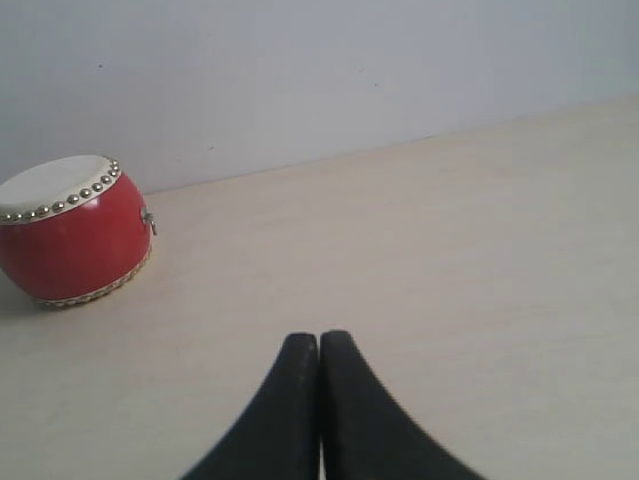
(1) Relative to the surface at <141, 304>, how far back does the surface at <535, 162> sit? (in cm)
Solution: 8.7 cm
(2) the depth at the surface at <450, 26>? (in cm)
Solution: 62.2 cm
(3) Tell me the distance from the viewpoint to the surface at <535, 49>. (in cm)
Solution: 64.3 cm
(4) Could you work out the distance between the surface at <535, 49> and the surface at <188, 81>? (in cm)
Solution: 39.8 cm
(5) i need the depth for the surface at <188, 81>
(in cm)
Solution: 63.7 cm
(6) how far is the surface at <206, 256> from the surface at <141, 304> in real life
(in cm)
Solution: 7.9 cm
